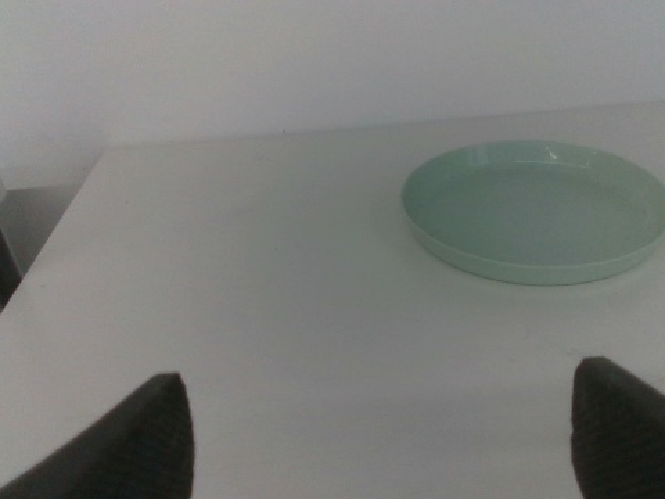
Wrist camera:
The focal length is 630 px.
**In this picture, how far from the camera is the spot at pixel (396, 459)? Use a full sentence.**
In this image, the depth of the spot at pixel (396, 459) is roughly 28.6 cm.

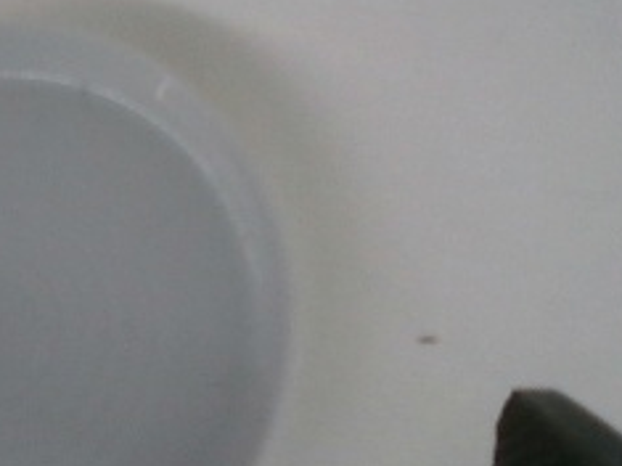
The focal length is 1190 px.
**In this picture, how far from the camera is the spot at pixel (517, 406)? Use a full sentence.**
In this image, the depth of the spot at pixel (517, 406) is roughly 12.0 cm.

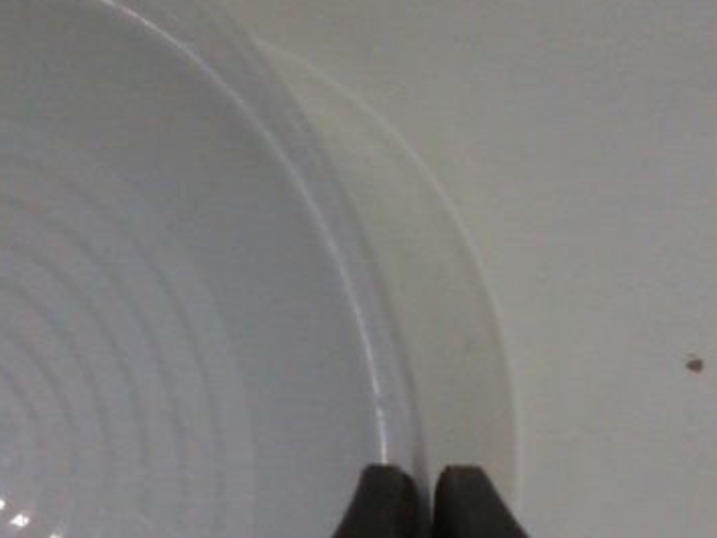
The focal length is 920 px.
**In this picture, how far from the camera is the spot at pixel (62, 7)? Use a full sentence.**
In this image, the depth of the spot at pixel (62, 7) is roughly 15.4 cm.

